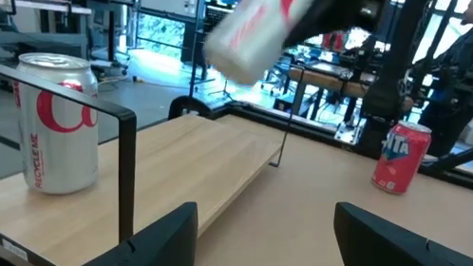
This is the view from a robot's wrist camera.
**Question:** Actual length of the red can at column 409, row 136, please. Use meters. Return JSON.
**Answer:** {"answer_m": 0.123}

**Question:** How about the red can at column 409, row 136, does it exceed 0.04 meters across? Return JSON.
**Answer:** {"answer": true}

